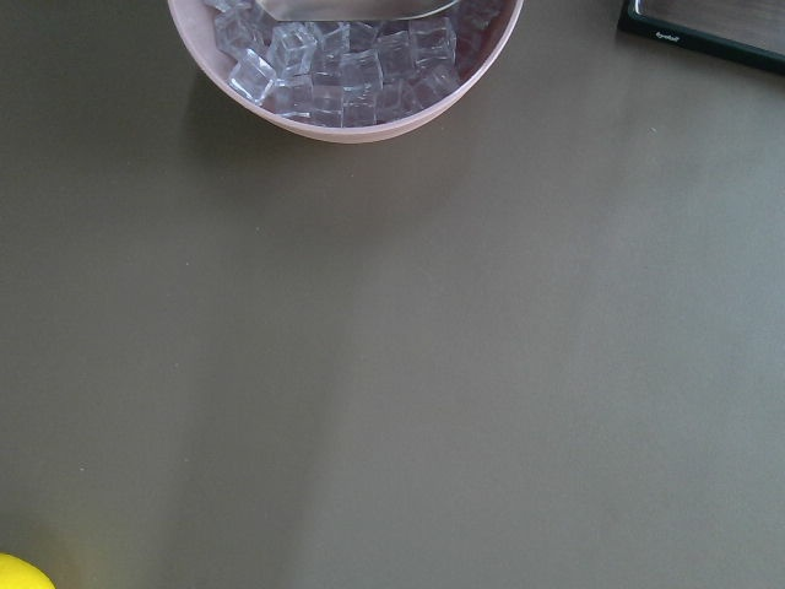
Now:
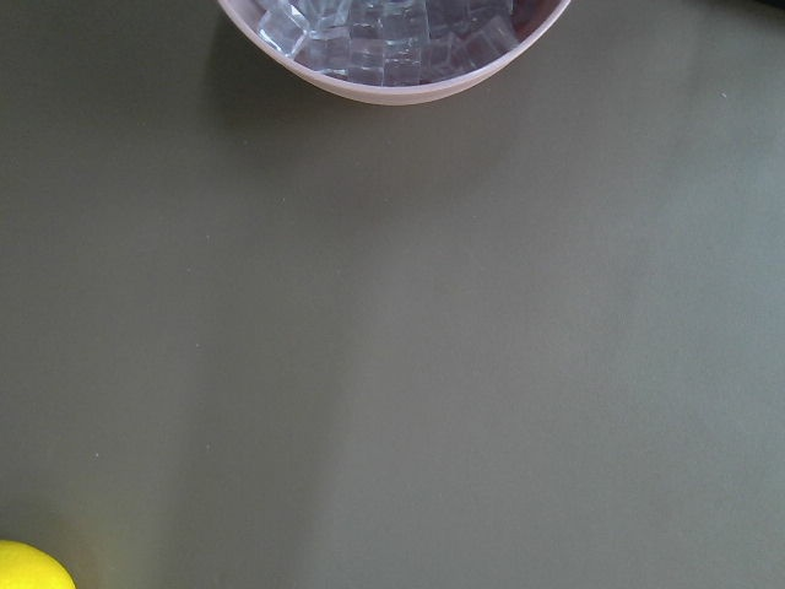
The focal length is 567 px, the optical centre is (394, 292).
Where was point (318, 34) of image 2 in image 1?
[283, 82]
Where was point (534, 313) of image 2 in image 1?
[487, 329]
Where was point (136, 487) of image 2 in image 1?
[118, 499]
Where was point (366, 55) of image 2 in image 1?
[326, 100]
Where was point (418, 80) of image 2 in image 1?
[375, 120]
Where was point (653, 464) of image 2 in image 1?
[601, 469]
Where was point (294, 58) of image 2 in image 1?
[262, 103]
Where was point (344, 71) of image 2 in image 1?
[307, 114]
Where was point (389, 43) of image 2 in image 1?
[347, 89]
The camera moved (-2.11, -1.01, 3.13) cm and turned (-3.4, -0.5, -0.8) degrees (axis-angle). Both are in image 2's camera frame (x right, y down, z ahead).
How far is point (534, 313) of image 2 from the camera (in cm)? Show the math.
Match in image 1: (487, 329)
Lens distortion: small
Without the rotation = (487, 329) rotated by (3.4, 0.5, 0.8) degrees = (492, 297)
Parallax in x = 492 − 534 = -42 px
Pixels from centre = 492 − 394 = 98 px
Depth = (focal length × move right − pixels from centre × move ahead) ÷ parallax = (567 × (-2.11) − 98 × 3.13) ÷ (-42) = (-1196.37 − 306.74) ÷ (-42) = -1503.11 ÷ (-42) = 35.8 cm
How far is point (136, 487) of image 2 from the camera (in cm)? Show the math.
Match in image 1: (118, 499)
Lens distortion: small
Without the rotation = (118, 499) rotated by (3.4, 0.5, 0.8) degrees = (127, 457)
Parallax in y = 457 − 487 = -30 px
Pixels from centre = 457 − 292 = 165 px
Depth = (focal length × move down − pixels from centre × move ahead) ÷ parallax = (567 × (-1.01) − 165 × 3.13) ÷ (-30) = (-572.67 − 516.45) ÷ (-30) = -1089.12 ÷ (-30) = 36.3 cm
